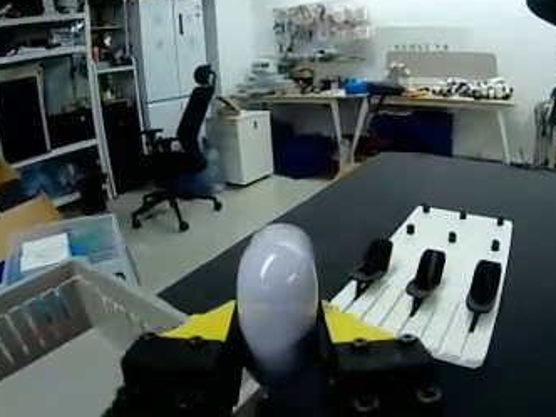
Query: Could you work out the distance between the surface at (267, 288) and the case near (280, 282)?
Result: 0.4 cm
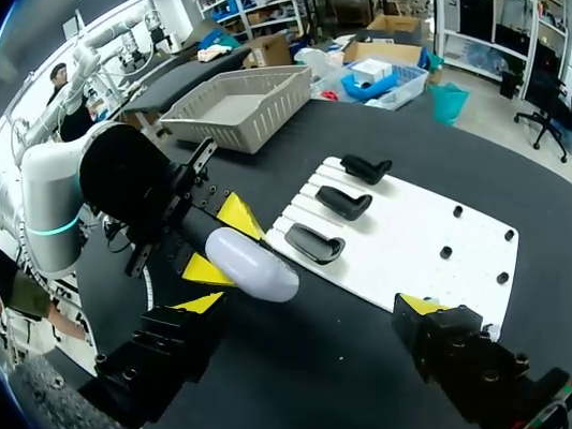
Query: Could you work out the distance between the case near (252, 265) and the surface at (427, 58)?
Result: 142.2 cm
